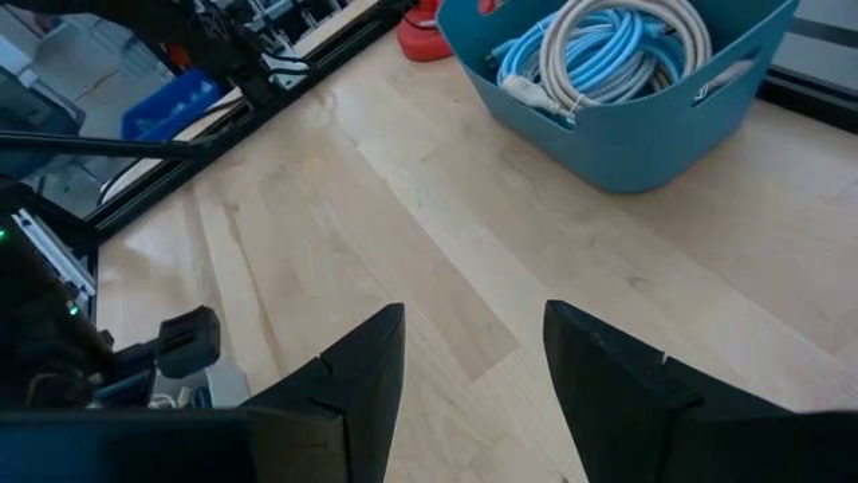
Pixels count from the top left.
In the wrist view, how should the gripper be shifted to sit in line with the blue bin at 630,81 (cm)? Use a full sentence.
In the wrist camera view, aligning the jaws with the blue bin at 630,81 takes a move of 16.5 centimetres to the right and 5.7 centimetres up.

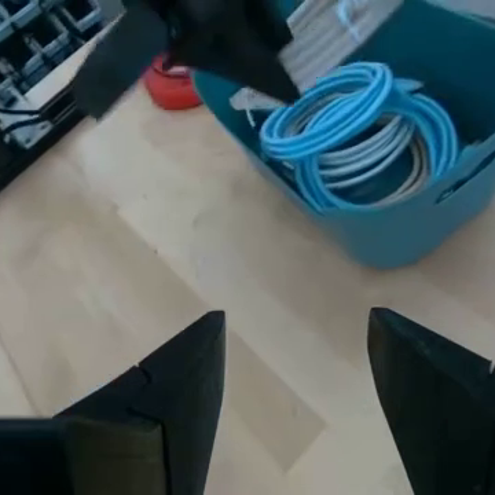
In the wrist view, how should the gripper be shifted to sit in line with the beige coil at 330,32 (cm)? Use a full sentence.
In the wrist camera view, aligning the jaws with the beige coil at 330,32 takes a move of 3.1 centimetres to the right and 8.2 centimetres up.

